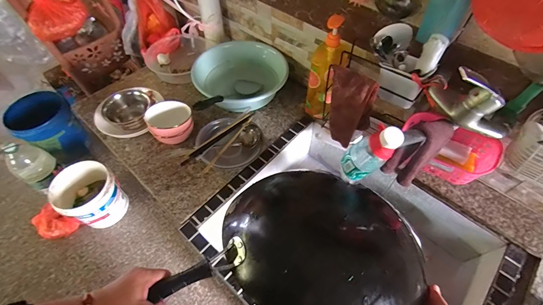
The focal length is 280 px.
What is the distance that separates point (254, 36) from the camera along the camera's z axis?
3.221ft

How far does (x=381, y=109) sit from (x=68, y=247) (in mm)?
1560

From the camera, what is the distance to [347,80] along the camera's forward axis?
61.1cm

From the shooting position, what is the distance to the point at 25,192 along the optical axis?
148.5 centimetres

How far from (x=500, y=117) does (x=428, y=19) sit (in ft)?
0.82

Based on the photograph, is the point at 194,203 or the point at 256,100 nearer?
the point at 194,203

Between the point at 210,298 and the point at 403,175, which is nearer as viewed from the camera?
the point at 403,175

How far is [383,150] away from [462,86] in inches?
13.16

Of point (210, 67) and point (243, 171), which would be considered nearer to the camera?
point (243, 171)

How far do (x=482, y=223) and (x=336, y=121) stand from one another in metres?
0.44

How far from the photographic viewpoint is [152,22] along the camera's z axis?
1.12 m

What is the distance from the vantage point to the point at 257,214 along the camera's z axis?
548 mm

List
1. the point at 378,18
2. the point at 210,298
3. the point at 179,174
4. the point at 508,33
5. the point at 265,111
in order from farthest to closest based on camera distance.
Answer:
the point at 210,298 → the point at 265,111 → the point at 179,174 → the point at 378,18 → the point at 508,33

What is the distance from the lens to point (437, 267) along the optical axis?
2.793ft

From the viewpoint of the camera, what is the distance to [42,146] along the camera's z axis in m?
1.43

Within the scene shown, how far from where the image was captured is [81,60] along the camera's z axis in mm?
1145

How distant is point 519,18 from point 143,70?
3.460 ft

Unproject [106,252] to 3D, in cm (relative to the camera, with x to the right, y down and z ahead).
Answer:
(-81.2, 49.2, 135.6)

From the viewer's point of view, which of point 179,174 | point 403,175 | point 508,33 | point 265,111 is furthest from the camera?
point 265,111

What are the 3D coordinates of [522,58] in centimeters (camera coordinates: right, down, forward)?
(45.1, -16.9, 49.6)

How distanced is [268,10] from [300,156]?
19.11 inches

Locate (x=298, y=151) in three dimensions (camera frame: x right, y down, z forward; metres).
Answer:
(0.092, -0.004, 0.931)

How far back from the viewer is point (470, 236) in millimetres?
748
